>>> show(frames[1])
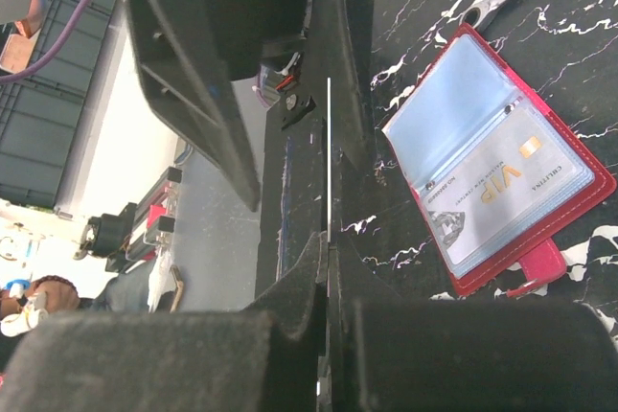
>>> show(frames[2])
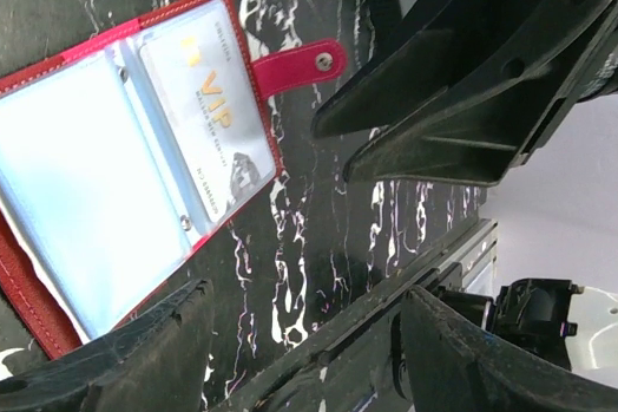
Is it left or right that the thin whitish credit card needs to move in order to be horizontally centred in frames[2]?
right
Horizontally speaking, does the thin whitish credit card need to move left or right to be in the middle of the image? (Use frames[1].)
left
